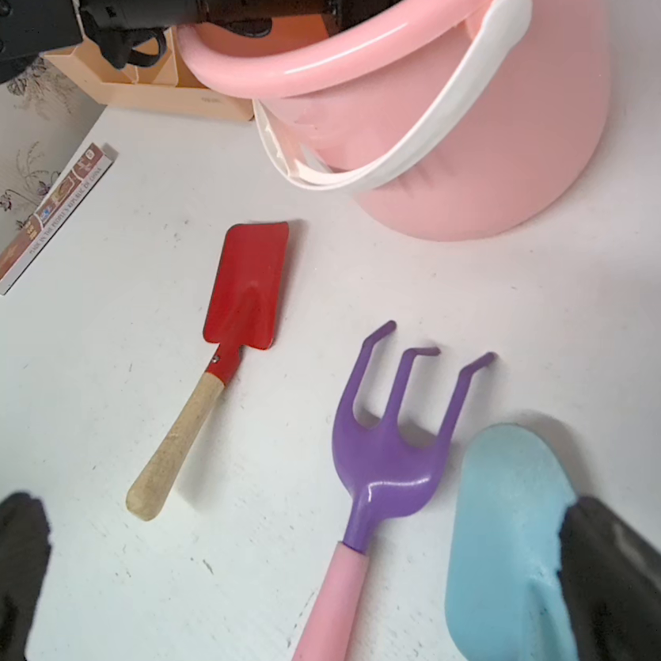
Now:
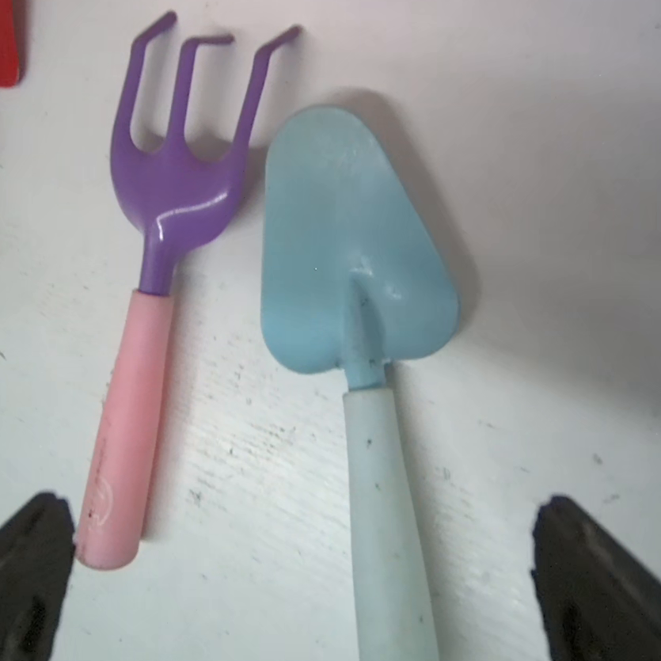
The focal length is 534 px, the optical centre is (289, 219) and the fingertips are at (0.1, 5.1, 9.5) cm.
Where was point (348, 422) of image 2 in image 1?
out of view
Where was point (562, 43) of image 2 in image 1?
out of view
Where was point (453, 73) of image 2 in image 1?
[628, 418]
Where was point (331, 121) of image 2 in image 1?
[521, 439]
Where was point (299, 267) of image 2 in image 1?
[483, 562]
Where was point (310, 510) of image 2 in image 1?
out of view
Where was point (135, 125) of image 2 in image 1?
[357, 403]
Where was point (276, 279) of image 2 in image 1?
[462, 568]
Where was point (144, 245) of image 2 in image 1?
[352, 505]
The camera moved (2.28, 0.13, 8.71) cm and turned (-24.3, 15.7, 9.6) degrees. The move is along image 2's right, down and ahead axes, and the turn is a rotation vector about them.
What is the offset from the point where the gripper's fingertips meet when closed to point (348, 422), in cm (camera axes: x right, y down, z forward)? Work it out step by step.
Match in image 1: out of view, so can't triangulate
Estimated depth ≈ 18.4 cm
Right of the camera ≈ 2.0 cm
Down from the camera ≈ 6.5 cm
From the fingertips = (right, down, depth) - fingertips = (2.0, 6.5, 18.4) - (0.1, 5.1, 9.5) = (1.9, 1.4, 8.9) cm
Is that point where the fingertips would close? no
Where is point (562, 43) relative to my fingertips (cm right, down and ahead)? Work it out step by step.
Match in image 1: out of view, so can't triangulate
Estimated depth ≈ 18.5 cm
Right of the camera ≈ 9.4 cm
Down from the camera ≈ -5.7 cm
From the fingertips = (right, down, depth) - fingertips = (9.4, -5.7, 18.5) - (0.1, 5.1, 9.5) = (9.3, -10.8, 9.0) cm
Is that point where the fingertips would close? no
